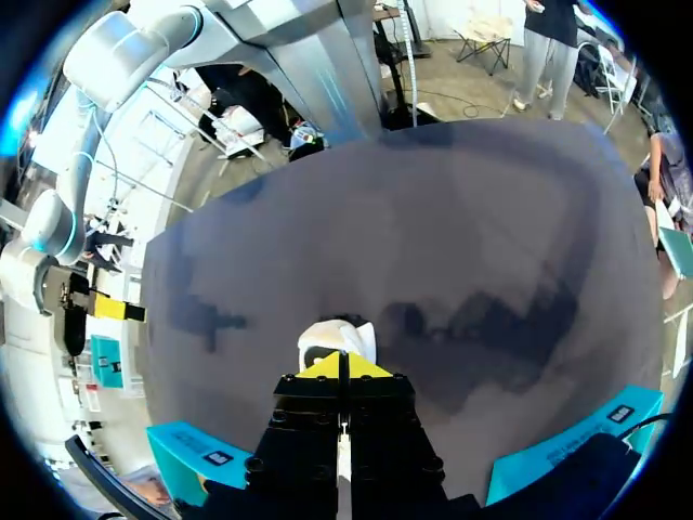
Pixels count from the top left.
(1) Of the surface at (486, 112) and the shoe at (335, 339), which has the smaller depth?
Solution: the shoe at (335, 339)
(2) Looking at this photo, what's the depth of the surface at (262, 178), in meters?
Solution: Approximately 0.504 m.
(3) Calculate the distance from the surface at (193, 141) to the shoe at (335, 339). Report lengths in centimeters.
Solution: Around 356.9 cm.
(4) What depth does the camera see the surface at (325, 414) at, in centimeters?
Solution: I'd say 6.8 cm.
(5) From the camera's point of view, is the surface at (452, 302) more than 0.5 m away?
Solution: no
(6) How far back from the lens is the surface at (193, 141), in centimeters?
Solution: Approximately 238.9 cm.
